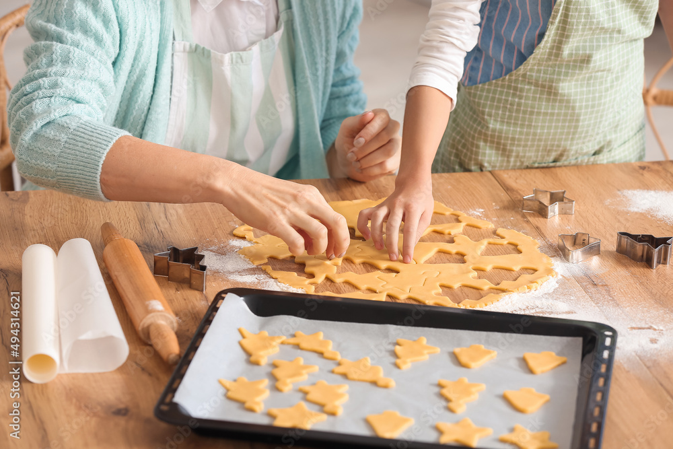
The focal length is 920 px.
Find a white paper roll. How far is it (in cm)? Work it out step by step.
Position in the image: (40, 314)
Endpoints: (37, 244), (41, 383)
Apparent size = sqrt((41 - 37)^2 + (383 - 244)^2) = 139 px
Actual size ≈ 15.2 cm
Depth = focal length * actual size / apparent size = 920 * 15.2 / 139 = 100.6 cm
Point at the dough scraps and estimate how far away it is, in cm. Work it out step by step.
Position in the image: (416, 272)
Endpoints: (239, 253), (551, 266)
Apparent size = sqrt((551 - 239)^2 + (266 - 253)^2) = 312 px
Actual size ≈ 41.1 cm
Depth = focal length * actual size / apparent size = 920 * 41.1 / 312 = 121.2 cm
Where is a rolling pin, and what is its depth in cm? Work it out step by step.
Position in the image: (140, 294)
Endpoints: (104, 223), (175, 363)
Apparent size = sqrt((175 - 104)^2 + (363 - 223)^2) = 157 px
Actual size ≈ 18.2 cm
Depth = focal length * actual size / apparent size = 920 * 18.2 / 157 = 106.6 cm
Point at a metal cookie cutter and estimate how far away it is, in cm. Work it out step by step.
Position in the image: (548, 203)
Endpoints: (523, 201), (574, 205)
Apparent size = sqrt((574 - 523)^2 + (205 - 201)^2) = 51 px
Actual size ≈ 7.5 cm
Depth = focal length * actual size / apparent size = 920 * 7.5 / 51 = 135.3 cm
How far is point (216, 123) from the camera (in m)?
1.51
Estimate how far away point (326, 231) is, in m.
1.17
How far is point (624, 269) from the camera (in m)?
1.19
